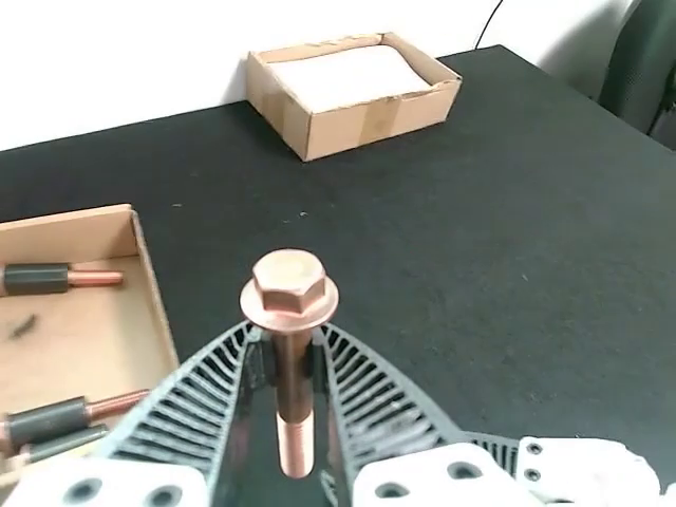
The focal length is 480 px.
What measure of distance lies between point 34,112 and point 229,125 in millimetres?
160

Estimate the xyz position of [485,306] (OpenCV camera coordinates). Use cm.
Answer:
(11.1, 3.9, 35.7)

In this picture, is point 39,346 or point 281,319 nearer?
point 281,319

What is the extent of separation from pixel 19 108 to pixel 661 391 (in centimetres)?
51.9

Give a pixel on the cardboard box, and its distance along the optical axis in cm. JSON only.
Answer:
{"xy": [156, 297], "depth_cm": 27.9}

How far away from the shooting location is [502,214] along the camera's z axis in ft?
1.430

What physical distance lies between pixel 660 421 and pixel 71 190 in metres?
0.453

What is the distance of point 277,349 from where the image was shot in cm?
11.6

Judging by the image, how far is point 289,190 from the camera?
413 mm

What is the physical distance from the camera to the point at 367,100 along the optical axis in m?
0.432

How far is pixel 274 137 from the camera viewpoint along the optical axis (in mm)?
461

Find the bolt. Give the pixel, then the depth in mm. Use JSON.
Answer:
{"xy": [287, 318], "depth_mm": 111}

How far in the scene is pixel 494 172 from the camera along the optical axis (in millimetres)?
480

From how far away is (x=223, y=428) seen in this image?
8.9cm

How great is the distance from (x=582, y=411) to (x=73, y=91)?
0.447m

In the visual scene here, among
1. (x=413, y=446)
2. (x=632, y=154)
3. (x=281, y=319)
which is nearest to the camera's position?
(x=413, y=446)

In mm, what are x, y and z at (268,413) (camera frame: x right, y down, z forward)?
(-40, 92, 277)

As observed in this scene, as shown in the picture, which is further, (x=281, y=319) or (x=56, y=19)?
(x=56, y=19)

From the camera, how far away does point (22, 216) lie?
347 mm
